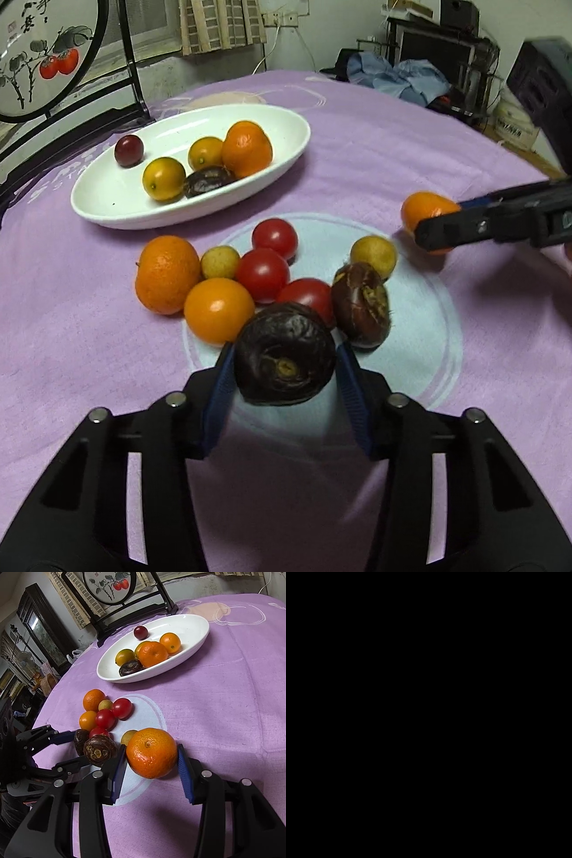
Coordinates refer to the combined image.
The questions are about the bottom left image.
The mandarin at pixel (151,753) has a width of 1.6 in.
From the viewpoint of this photo, the mandarin at pixel (151,753) is 4.0 in away.
